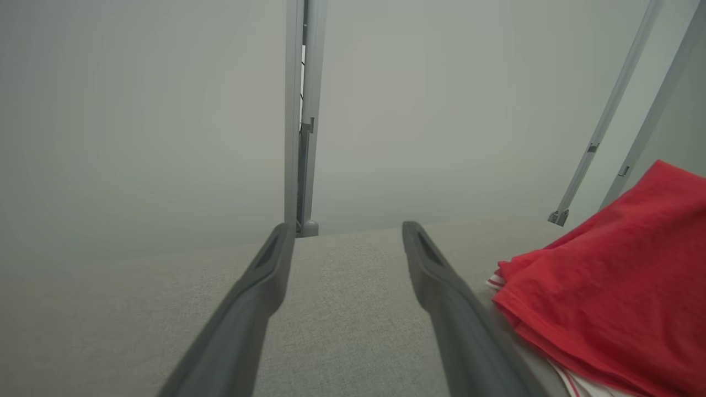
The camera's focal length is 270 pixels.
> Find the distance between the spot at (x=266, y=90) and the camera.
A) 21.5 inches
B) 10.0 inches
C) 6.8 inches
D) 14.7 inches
A
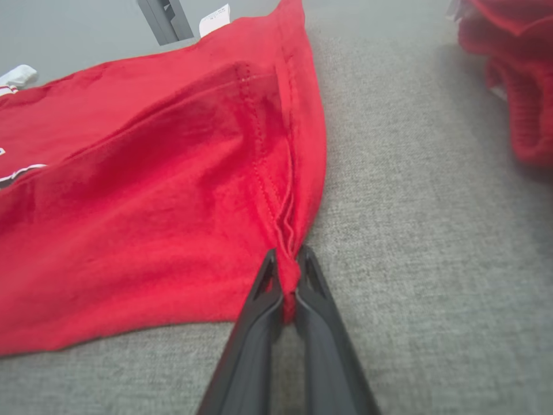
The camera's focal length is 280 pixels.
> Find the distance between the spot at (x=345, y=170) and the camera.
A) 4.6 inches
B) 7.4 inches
A
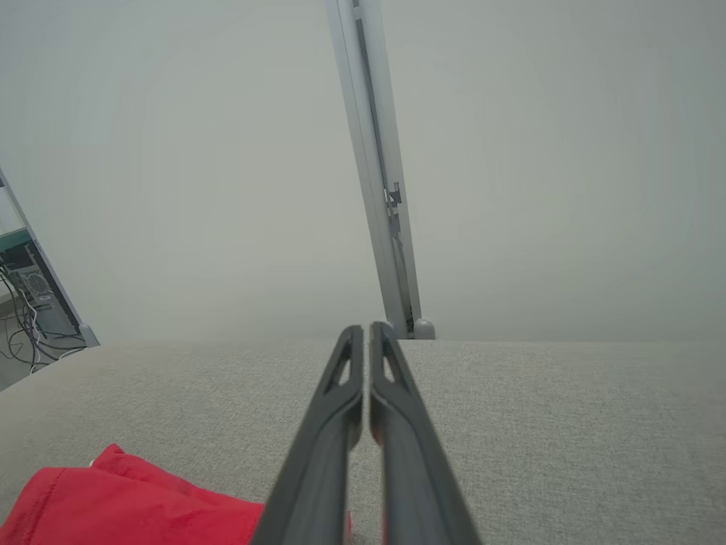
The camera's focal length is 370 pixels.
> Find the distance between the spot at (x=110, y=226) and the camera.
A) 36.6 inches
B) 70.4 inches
A
